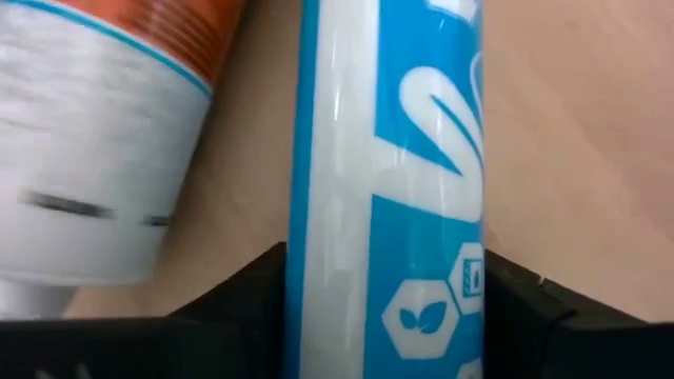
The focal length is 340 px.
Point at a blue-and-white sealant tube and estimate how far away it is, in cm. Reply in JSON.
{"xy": [390, 180], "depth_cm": 6.3}
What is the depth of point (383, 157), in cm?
6.4
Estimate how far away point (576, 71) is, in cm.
10.8
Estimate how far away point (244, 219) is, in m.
0.104
